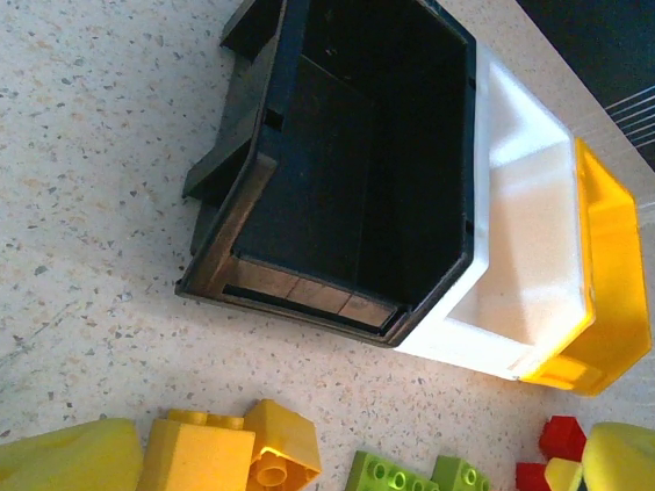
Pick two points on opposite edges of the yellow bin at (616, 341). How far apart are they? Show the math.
Physical size ≈ 18.0 cm
Opposite edges: (580, 392), (625, 189)
Apparent size = √((625 − 580)² + (392 − 189)²) = 208 px
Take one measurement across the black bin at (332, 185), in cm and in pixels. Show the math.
Physical size ≈ 13.2 cm
Opposite edges: (203, 158), (473, 177)
Apparent size = √((473 − 203)² + (177 − 158)²) = 271 px
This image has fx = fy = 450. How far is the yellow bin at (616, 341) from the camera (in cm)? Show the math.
Distance from the camera = focal length × physical size ÷ apparent size = 450 × 18.0 ÷ 208 = 38.9 cm
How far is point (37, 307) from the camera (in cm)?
16.8
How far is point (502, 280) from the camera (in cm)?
33.8
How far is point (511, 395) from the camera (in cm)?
36.0
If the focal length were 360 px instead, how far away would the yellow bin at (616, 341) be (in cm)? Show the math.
Distance from the camera = focal length × physical size ÷ apparent size = 360 × 18.0 ÷ 208 = 31.2 cm
